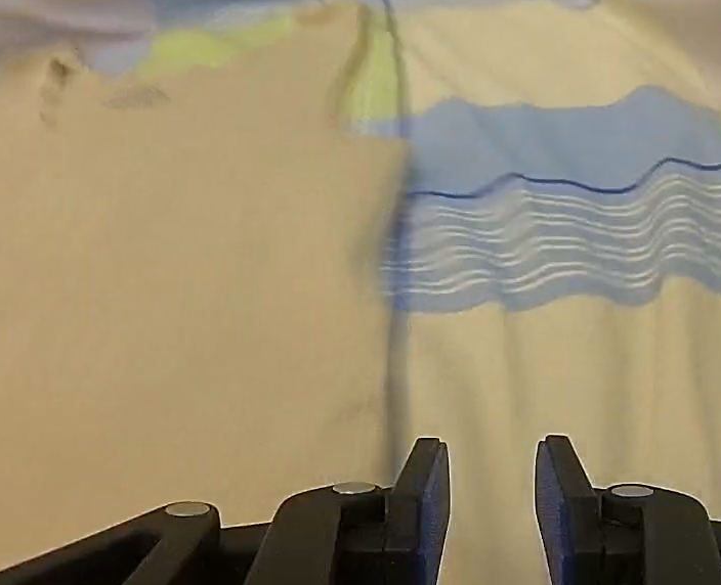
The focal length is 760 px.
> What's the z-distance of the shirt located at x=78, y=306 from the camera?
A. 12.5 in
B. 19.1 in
A.
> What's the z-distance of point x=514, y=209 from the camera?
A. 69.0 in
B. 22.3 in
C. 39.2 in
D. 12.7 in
D.
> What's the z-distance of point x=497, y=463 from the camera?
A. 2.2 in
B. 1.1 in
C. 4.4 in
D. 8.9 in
D.
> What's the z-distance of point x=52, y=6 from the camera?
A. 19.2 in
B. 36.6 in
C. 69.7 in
A.
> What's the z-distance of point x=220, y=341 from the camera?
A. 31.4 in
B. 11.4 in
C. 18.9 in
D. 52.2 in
B.
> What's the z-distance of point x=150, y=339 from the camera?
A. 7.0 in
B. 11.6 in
B.
